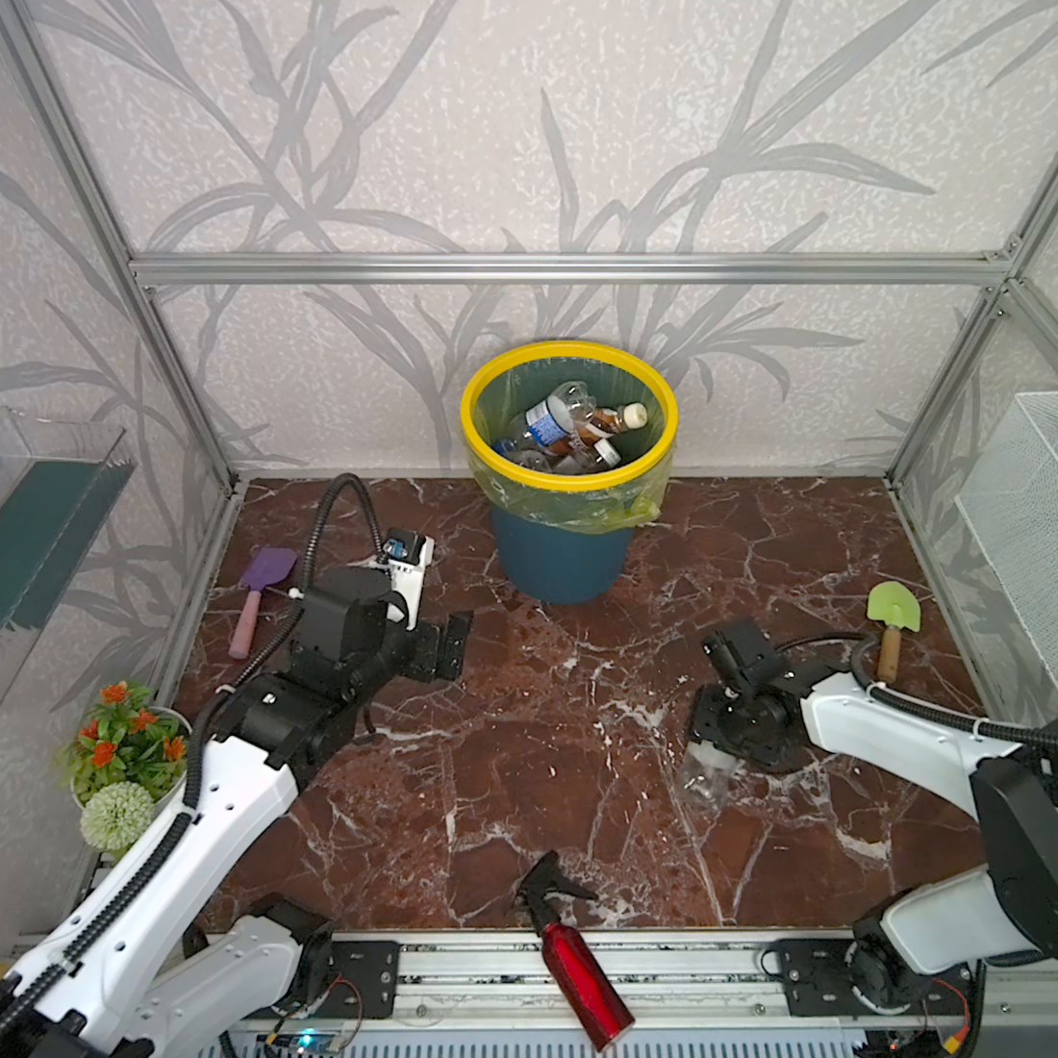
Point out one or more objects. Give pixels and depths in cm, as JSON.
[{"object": "yellow-green bin liner bag", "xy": [577, 459], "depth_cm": 99.2}, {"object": "aluminium base rail", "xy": [394, 980], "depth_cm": 74.7}, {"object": "teal bin with yellow rim", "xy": [568, 466], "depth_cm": 99.8}, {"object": "red spray bottle", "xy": [544, 884], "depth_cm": 80.1}, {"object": "purple toy shovel", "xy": [264, 566], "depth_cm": 109.3}]
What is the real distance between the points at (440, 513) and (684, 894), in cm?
67.7
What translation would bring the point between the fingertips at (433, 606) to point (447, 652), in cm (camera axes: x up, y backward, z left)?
-3.7, 8.4, -2.6
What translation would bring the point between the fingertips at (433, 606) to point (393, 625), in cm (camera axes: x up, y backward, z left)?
-0.7, 11.2, 2.1
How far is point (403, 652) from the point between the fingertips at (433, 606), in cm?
12.3
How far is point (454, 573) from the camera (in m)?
1.107
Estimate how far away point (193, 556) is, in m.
1.187
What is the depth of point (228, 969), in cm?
56.7
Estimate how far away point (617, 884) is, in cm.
81.9
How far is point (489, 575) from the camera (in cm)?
110.3
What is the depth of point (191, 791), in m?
0.479
